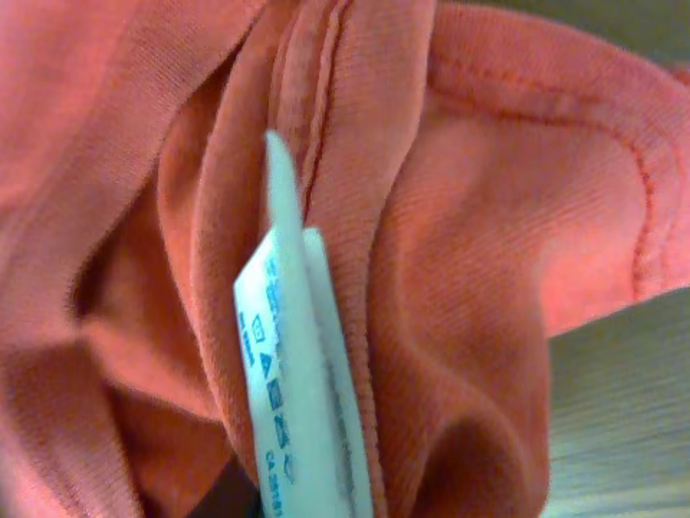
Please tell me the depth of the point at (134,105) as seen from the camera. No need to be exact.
0.15 meters
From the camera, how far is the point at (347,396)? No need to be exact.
0.08 meters
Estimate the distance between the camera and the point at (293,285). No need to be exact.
0.08 meters
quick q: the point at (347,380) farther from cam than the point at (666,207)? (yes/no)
no
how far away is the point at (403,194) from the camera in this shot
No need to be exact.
0.10 meters
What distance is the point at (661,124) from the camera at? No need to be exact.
0.10 meters
